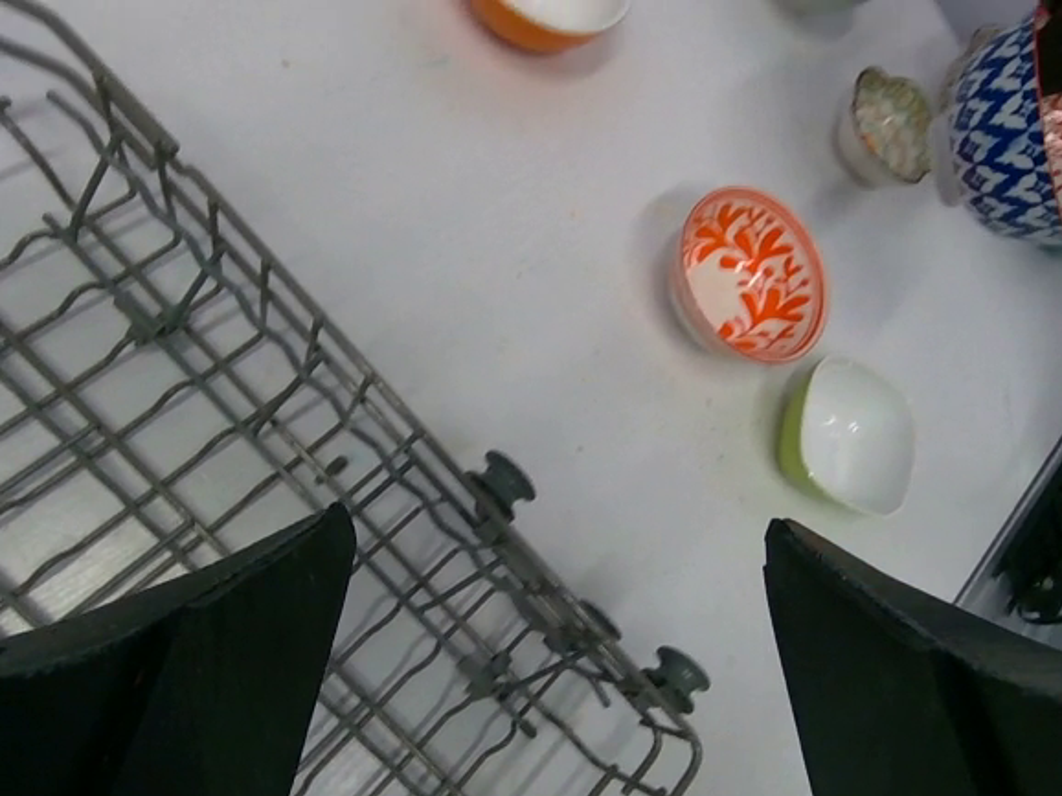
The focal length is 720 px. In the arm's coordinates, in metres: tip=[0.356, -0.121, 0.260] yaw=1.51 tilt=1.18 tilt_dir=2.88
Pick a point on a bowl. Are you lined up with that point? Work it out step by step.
Bowl: at (748, 274)
Spot straight below the gripper: (367, 588)
Error right in the image ≈ 0.233 m
Error up in the image ≈ 0.218 m
Image right, in the arm's axes = (cos(yaw), sin(yaw)) = (cos(1.51), sin(1.51)) = (0.061, 0.998)
Image up, in the arm's axes = (-sin(yaw), cos(yaw)) = (-0.998, 0.061)
Move = error right × image right + error up × image up = 0.233 × (0.061, 0.998) + 0.218 × (-0.998, 0.061) = (-0.203, 0.246) m
New position = tip + move = (0.356, -0.121) + (-0.203, 0.246) = (0.153, 0.125) m
Length of the move = √((-0.203)² + 0.246²) = 0.319 m
Lined up (within 0.02 m)? 0.319 ≥ 0.02, so no
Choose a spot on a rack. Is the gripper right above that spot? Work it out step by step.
Rack: at (190, 409)
Spot straight below the gripper: (367, 588)
Error right in the image ≈ -0.090 m
Error up in the image ≈ 0.081 m
Image right, in the arm's axes = (cos(yaw), sin(yaw)) = (cos(1.51), sin(1.51)) = (0.061, 0.998)
Image up, in the arm's axes = (-sin(yaw), cos(yaw)) = (-0.998, 0.061)
Move = error right × image right + error up × image up = -0.090 × (0.061, 0.998) + 0.081 × (-0.998, 0.061) = (-0.086, -0.085) m
New position = tip + move = (0.356, -0.121) + (-0.086, -0.085) = (0.270, -0.206) m
Length of the move = √((-0.086)² + (-0.085)²) = 0.121 m
Lined up (within 0.02 m)? 0.121 ≥ 0.02, so no
